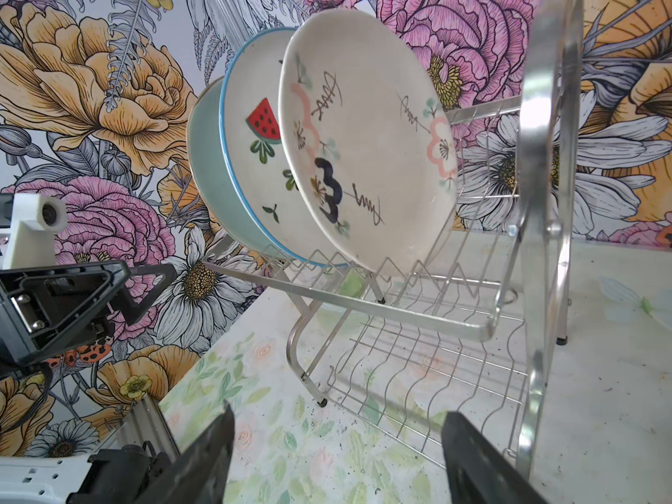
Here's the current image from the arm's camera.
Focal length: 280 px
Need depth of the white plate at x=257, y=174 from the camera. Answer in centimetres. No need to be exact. Roughly 24 centimeters
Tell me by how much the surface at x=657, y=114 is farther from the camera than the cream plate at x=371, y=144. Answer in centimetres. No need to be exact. Roughly 14 centimeters
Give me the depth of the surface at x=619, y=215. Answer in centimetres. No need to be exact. Roughly 48 centimeters
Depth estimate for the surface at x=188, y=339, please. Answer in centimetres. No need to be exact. Roughly 78 centimeters
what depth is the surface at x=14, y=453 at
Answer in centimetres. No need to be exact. Roughly 57 centimeters
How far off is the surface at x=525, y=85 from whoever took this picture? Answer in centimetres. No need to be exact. Roughly 13 centimeters
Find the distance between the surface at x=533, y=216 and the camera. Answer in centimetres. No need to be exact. Roughly 15 centimeters
